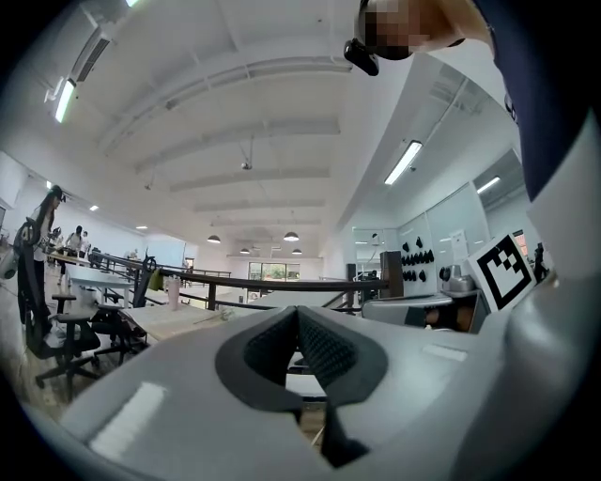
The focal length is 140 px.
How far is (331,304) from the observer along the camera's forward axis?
7.987ft

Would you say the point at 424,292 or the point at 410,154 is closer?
the point at 410,154

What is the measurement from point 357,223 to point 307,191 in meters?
1.858

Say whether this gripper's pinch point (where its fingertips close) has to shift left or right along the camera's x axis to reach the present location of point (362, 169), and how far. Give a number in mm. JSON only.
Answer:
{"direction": "right", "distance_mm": 774}

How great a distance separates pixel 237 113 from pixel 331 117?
5.717 feet

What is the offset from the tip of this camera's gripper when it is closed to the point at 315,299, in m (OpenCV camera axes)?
(0.312, 1.074, 2.377)

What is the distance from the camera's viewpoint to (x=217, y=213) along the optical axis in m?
5.532

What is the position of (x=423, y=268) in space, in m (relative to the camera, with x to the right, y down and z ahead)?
(2.943, 0.703, 2.656)

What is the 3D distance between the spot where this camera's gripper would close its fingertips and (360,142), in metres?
2.023

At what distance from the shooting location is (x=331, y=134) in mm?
2307

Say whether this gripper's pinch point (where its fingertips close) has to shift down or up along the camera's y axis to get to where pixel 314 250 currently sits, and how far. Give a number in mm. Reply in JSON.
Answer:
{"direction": "down", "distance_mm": 522}

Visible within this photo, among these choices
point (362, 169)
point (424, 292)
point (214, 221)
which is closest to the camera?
point (362, 169)

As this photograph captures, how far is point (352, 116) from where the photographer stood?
1.584 metres

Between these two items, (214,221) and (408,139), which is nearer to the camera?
(408,139)

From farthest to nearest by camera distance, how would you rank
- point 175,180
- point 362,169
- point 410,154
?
point 175,180, point 410,154, point 362,169

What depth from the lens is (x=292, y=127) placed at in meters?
2.329

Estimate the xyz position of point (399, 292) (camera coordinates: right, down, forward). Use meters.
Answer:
(0.904, 0.483, 1.055)

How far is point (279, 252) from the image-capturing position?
6857 mm

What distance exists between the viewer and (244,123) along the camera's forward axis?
219.2 centimetres

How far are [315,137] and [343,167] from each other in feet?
3.074

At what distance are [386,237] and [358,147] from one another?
3.143 meters

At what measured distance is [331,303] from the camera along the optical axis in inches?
95.93

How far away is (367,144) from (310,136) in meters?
1.740

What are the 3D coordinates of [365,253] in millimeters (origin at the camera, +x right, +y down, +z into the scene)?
(1990, 434, 3896)

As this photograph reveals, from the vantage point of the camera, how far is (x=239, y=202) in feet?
16.749

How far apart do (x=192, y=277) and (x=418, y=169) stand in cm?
407.8

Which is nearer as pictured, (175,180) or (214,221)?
(175,180)
